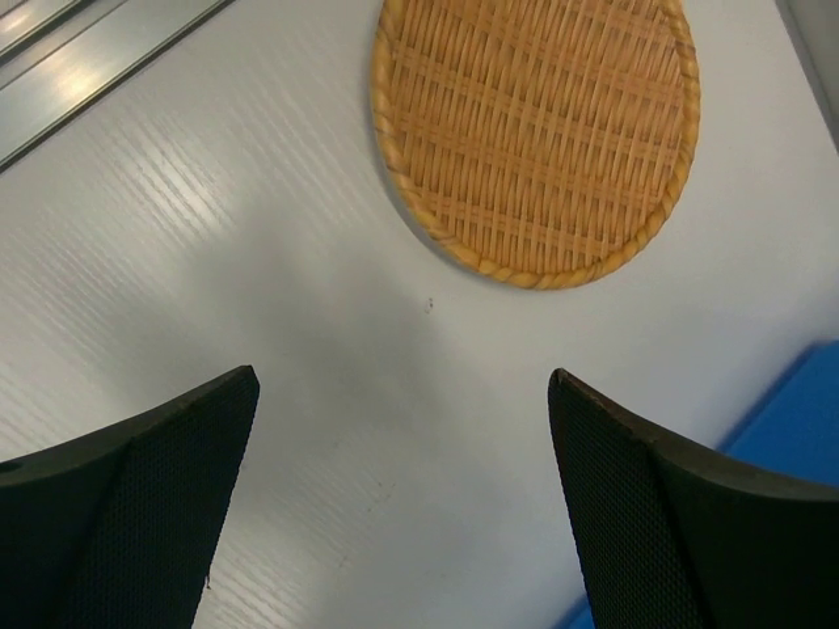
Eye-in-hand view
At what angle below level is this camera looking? 69°.
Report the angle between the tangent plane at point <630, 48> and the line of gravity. 82°.
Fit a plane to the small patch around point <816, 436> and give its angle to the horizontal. 79°.
